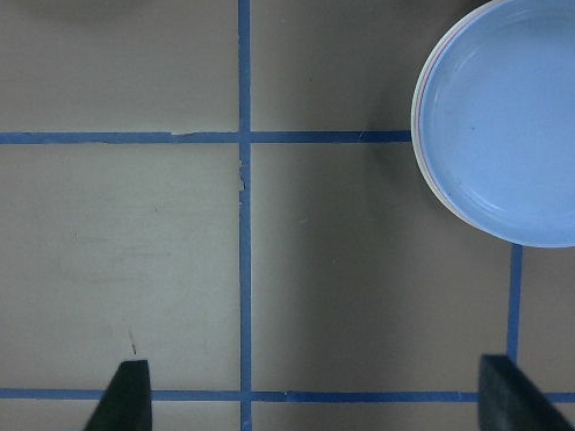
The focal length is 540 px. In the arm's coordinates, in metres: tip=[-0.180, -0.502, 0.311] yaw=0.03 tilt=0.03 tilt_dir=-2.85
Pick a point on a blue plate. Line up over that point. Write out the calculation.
Blue plate: pixel (527, 136)
Spot straight below the gripper: (294, 199)
Error right in the picture: about 0.199 m
Error up in the picture: about 0.054 m
Picture right, in the arm's axes = (cos(yaw), sin(yaw)) = (cos(0.03), sin(0.03)) = (1.000, 0.030)
Picture up, in the arm's axes = (-sin(yaw), cos(yaw)) = (-0.030, 1.000)
Move = error right * picture right + error up * picture up = 0.199 * (1.000, 0.030) + 0.054 * (-0.030, 1.000) = (0.197, 0.060) m
Goal = tip + move = (-0.180, -0.502) + (0.197, 0.060) = (0.017, -0.442) m
Distance to move = sqrt(0.197^2 + 0.060^2) = 0.206 m
Lined up before the move (within 0.02 m)? 0.206 >= 0.02, so no
